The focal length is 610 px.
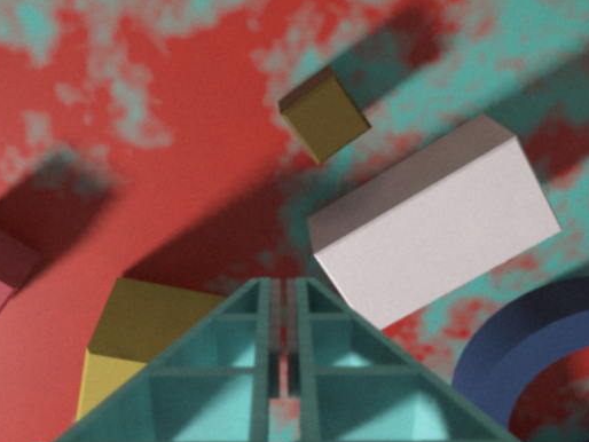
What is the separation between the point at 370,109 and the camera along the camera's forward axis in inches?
8.96

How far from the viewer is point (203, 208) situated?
0.784 ft

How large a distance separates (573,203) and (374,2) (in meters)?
0.114

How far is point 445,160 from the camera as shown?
21.5 centimetres

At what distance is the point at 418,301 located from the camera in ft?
0.729

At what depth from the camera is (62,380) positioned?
267mm

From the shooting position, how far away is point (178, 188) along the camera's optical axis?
23.5 cm

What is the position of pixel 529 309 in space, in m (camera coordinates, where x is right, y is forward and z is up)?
(0.097, 0.254, -0.036)

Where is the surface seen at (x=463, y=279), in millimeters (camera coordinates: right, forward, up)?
(60, 220, -21)

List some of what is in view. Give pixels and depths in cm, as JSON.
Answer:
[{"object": "block", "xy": [433, 222], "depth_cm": 21.0}]

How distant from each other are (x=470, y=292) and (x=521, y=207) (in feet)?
0.204

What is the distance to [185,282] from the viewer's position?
251 millimetres

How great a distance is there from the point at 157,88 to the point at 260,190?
54 mm

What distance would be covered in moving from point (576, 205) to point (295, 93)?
124mm

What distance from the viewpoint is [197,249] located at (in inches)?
9.68
